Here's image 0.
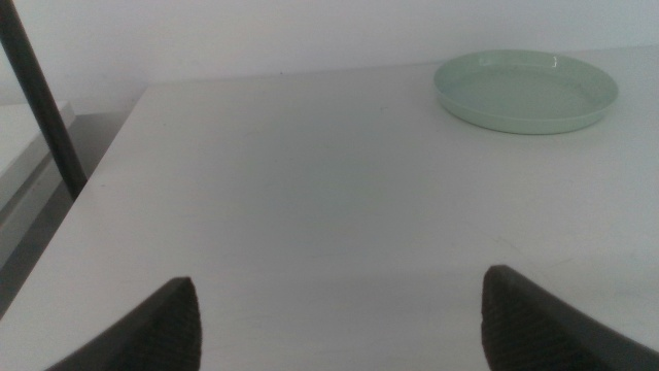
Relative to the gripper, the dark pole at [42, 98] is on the left.
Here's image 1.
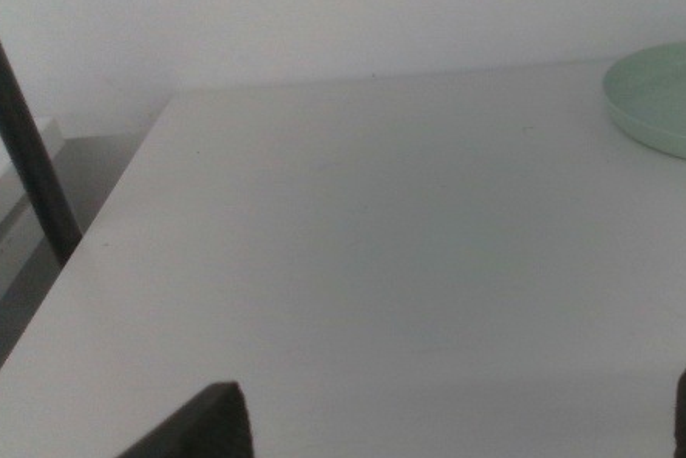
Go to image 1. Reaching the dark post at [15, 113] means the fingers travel twenty-three centimetres to the left, zero centimetres up and twenty-seven centimetres forward.
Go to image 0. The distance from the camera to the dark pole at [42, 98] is thirty-seven centimetres.
